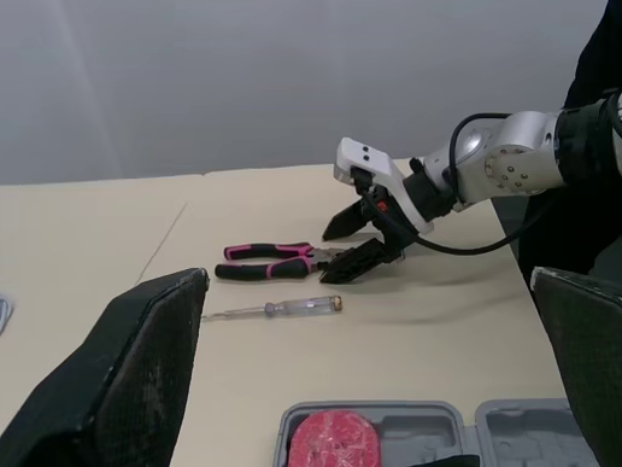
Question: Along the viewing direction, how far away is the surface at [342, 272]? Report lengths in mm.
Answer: 449

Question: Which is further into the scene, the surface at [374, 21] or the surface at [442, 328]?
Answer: surface at [374, 21]

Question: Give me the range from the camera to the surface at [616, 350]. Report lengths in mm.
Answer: 72

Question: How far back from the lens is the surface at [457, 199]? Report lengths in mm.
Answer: 423

